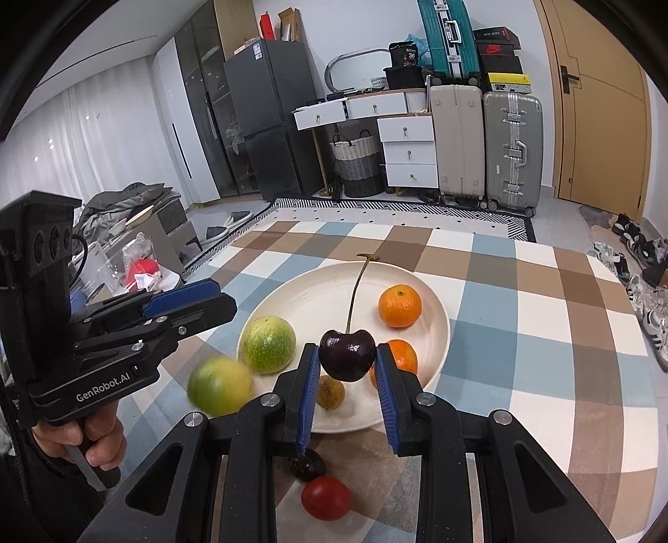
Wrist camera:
Q1. So which is further, the spot at (484, 364) or the spot at (375, 188)?
A1. The spot at (375, 188).

Q2. So which is further, the spot at (230, 164) or the spot at (413, 396)?
A2. The spot at (230, 164).

Q3. So which is further, the spot at (338, 100) or the spot at (442, 323)?
A3. The spot at (338, 100).

